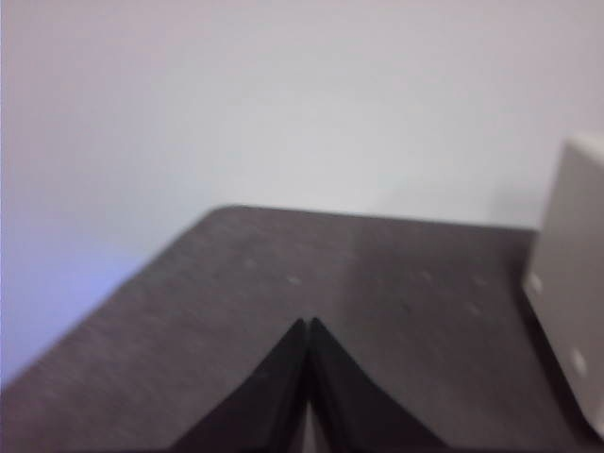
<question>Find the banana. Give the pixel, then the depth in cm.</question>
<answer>not visible</answer>
